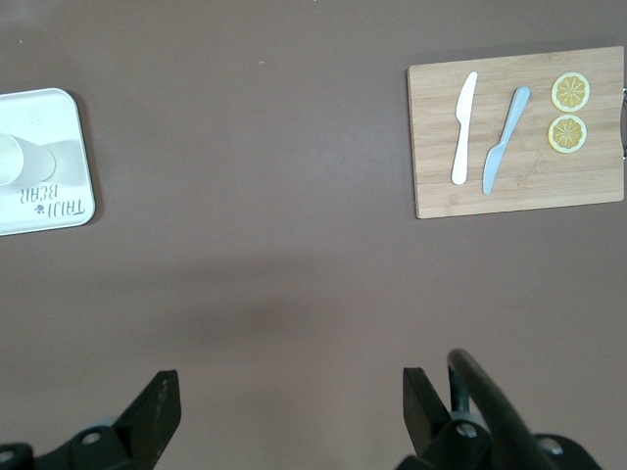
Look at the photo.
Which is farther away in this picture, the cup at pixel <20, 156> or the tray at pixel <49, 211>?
The farther one is the tray.
